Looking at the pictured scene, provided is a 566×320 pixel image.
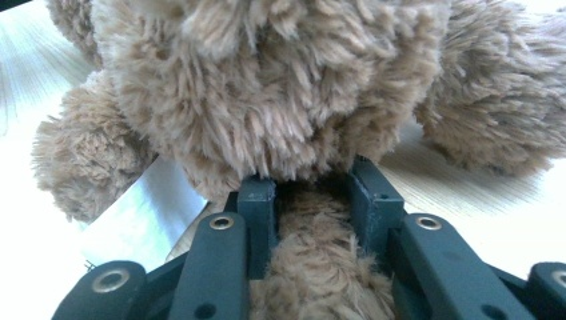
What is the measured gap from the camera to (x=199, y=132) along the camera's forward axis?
79mm

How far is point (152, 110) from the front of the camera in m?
0.080

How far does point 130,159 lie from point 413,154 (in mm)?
139

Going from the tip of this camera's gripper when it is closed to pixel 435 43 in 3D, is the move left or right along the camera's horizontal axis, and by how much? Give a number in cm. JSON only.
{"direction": "right", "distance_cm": 2.8}

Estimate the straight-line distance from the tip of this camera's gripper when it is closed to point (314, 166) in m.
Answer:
0.028

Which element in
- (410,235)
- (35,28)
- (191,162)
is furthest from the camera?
(35,28)

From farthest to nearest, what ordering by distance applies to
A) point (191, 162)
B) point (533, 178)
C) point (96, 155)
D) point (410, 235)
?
point (533, 178) > point (96, 155) > point (191, 162) > point (410, 235)

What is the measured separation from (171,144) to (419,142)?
135mm

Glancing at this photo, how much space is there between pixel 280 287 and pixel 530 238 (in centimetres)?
11.7

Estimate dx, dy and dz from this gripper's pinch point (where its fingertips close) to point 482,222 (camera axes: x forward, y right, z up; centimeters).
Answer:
(1.7, 8.1, -2.1)

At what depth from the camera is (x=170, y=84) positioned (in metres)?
0.073

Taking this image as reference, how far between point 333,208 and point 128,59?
0.070 m

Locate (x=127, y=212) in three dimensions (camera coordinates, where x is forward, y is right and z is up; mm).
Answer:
(108, -58, -20)

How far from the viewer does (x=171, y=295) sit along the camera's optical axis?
6.4cm

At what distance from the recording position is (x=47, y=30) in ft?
1.077

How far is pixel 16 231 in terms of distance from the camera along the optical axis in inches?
6.12

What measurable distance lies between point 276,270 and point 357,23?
2.48 inches

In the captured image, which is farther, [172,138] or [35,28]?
[35,28]

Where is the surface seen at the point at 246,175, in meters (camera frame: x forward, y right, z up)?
(0.084, -0.010, -0.005)

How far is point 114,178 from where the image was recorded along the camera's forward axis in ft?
0.387

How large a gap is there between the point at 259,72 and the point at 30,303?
15.0 centimetres

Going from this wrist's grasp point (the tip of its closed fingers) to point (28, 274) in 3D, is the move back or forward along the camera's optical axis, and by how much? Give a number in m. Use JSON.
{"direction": "forward", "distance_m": 0.026}

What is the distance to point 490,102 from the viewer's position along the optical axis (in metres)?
0.096

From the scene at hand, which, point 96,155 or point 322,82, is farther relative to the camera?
point 96,155

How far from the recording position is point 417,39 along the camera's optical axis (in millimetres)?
68

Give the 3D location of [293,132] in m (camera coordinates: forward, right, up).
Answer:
(0.074, 0.003, 0.007)

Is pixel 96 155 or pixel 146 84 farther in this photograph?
pixel 96 155
